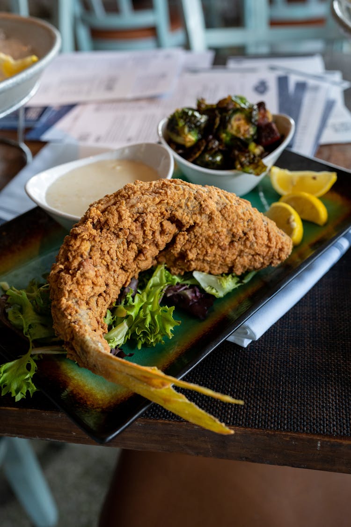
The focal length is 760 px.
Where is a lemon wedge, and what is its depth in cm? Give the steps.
Location: (301, 181)
Edge pixels: (270, 180), (334, 182)
Apparent size = √((334 - 270)² + (182 - 180)²) = 64 px
Physical size ≈ 6.4 cm
Distance from the camera = focal length × physical size / apparent size = 760 × 6.4 / 64 = 76.0 cm
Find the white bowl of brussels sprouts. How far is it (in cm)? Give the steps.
Location: (225, 144)
Edge pixels: (162, 143), (287, 144)
Apparent size = √((287 - 162)² + (144 - 143)²) = 125 px
Physical size ≈ 12.5 cm
Distance from the camera = focal length × physical size / apparent size = 760 × 12.5 / 125 = 76.0 cm
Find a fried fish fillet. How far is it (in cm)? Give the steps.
Location: (148, 244)
Edge pixels: (53, 301), (249, 204)
Apparent size = √((249 - 53)² + (301 - 204)²) = 219 px
Physical size ≈ 18.0 cm
Distance from the camera = focal length × physical size / apparent size = 760 × 18.0 / 219 = 62.5 cm
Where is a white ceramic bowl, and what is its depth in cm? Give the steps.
Location: (125, 152)
Edge pixels: (30, 197), (168, 150)
Apparent size = √((168 - 30)² + (197 - 150)²) = 146 px
Physical size ≈ 14.3 cm
Distance from the camera = focal length × physical size / apparent size = 760 × 14.3 / 146 = 74.4 cm
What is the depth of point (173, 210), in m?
0.625
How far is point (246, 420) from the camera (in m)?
0.585
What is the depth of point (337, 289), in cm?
68.9
